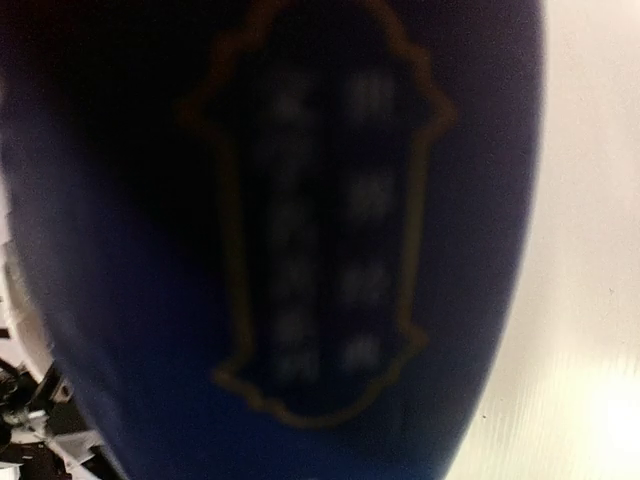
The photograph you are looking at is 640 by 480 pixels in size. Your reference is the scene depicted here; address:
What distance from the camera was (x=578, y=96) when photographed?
0.394ft

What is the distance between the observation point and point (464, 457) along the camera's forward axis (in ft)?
0.574

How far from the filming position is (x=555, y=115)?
0.432 feet

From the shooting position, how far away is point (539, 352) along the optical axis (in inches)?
5.64

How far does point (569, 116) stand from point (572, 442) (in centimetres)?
16.4

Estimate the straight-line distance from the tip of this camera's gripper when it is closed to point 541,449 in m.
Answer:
0.145

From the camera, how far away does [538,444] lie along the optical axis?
0.136 metres

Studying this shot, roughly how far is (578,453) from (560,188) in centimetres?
13.7

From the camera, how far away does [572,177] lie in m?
0.129

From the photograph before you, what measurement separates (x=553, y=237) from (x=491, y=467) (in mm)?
141

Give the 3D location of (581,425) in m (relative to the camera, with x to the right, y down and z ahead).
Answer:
(0.135, 0.093, 0.118)

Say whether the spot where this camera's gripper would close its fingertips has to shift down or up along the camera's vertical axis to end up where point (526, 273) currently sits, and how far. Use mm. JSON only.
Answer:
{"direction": "up", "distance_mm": 35}

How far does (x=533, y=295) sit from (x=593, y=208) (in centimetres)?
5.3

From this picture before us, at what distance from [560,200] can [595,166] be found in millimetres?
25

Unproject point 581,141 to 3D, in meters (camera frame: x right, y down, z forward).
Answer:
(0.126, -0.046, 0.122)

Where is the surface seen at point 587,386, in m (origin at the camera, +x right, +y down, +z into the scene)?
(0.133, 0.071, 0.119)

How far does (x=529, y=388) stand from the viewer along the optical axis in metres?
0.146

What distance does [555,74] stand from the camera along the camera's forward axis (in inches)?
5.04

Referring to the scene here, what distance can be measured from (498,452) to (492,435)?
1.2 centimetres

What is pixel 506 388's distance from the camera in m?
0.157
